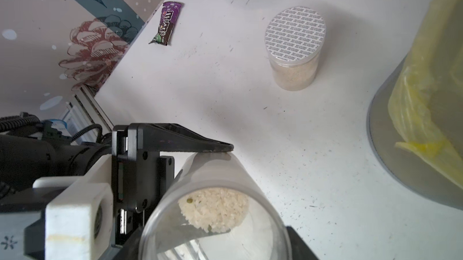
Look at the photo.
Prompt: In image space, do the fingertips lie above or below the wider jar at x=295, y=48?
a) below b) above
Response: a

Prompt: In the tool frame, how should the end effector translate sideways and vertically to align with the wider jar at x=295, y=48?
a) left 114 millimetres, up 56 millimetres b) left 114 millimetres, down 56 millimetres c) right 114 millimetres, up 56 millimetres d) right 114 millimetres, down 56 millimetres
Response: c

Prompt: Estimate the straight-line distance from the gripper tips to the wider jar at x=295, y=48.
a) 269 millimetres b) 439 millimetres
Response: a

